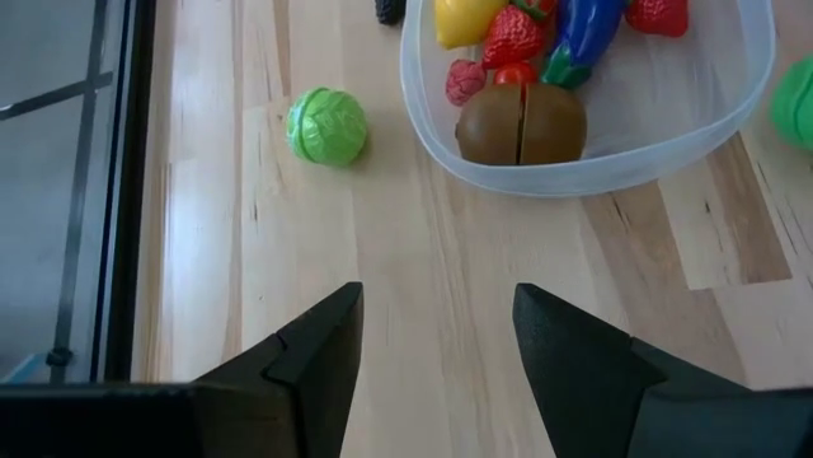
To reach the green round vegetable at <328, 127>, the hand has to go left.
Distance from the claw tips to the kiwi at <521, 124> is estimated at 4.9 inches.
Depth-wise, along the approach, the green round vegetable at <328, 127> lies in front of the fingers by 6.1 inches.
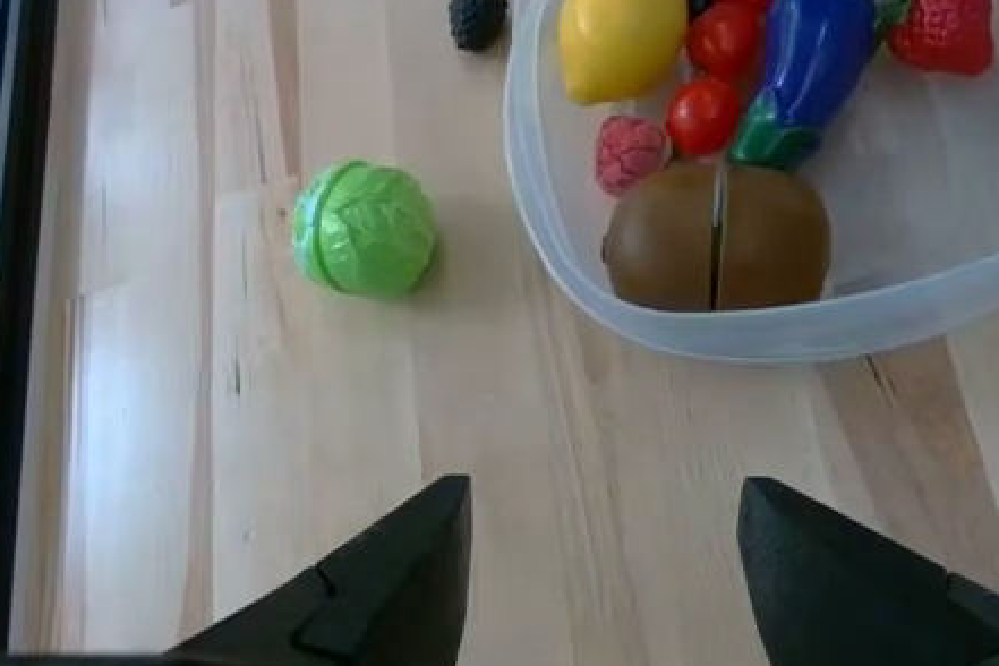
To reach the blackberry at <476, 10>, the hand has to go left.
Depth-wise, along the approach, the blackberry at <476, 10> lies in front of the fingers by 9.2 inches.
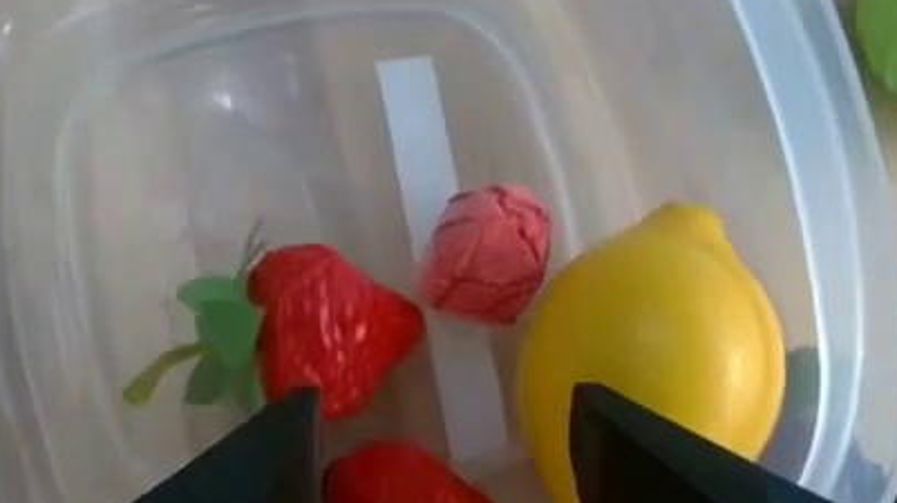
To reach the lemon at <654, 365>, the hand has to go right.
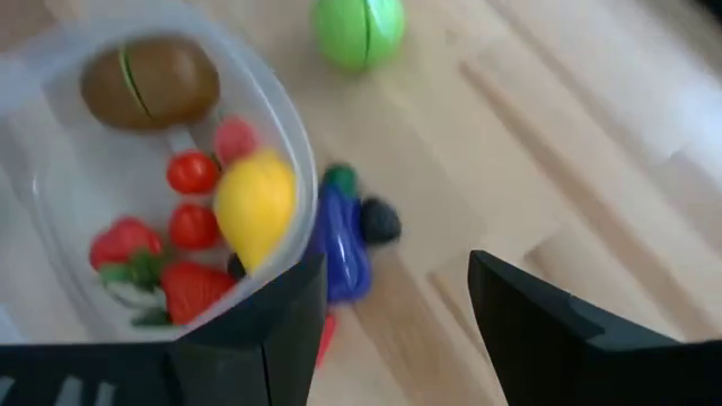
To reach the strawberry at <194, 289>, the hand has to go left.
